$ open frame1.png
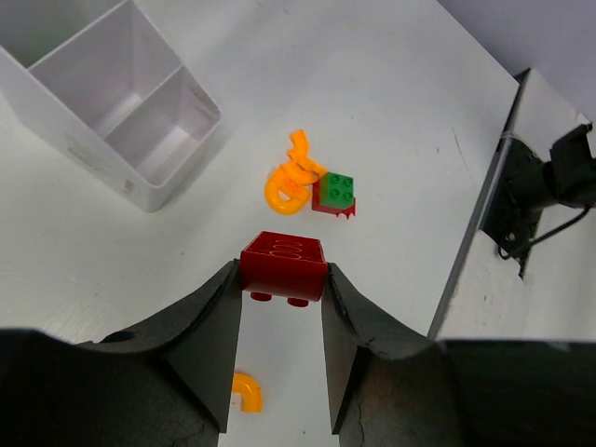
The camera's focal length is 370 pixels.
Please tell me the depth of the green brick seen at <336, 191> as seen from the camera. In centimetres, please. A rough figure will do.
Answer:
38 cm
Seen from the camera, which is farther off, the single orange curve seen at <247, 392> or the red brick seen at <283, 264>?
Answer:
The single orange curve
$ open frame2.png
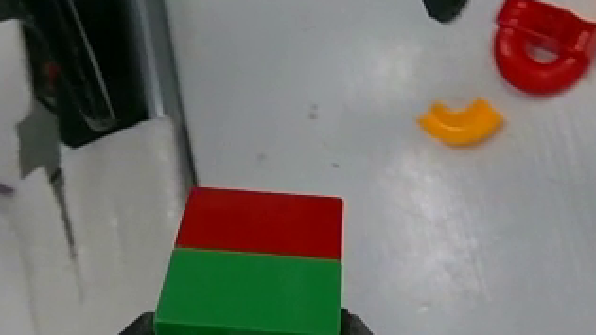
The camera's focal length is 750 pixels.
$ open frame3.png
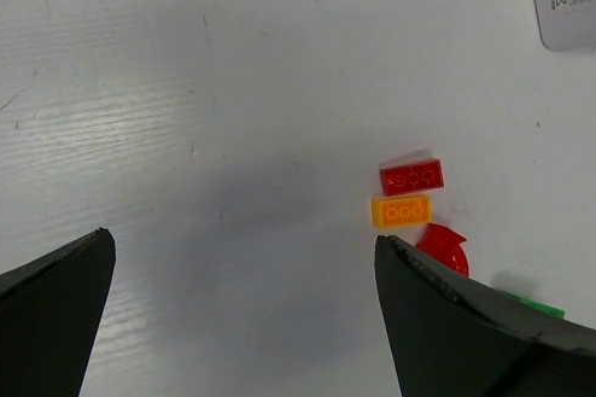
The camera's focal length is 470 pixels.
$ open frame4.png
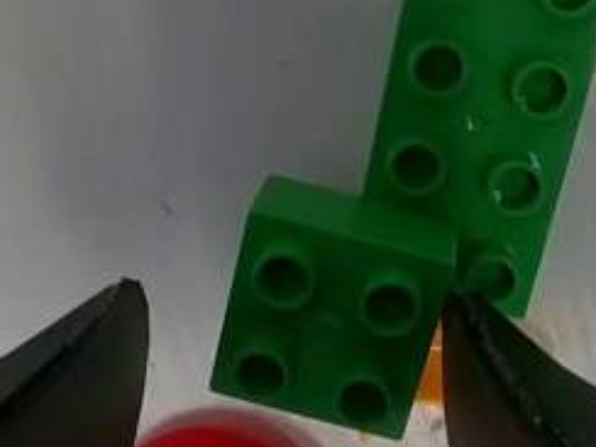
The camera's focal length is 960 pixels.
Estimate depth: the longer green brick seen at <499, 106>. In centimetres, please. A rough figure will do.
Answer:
15 cm
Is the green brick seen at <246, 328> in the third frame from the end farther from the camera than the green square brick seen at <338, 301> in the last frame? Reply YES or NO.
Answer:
NO
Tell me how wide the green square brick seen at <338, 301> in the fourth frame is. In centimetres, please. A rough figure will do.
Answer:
3 cm
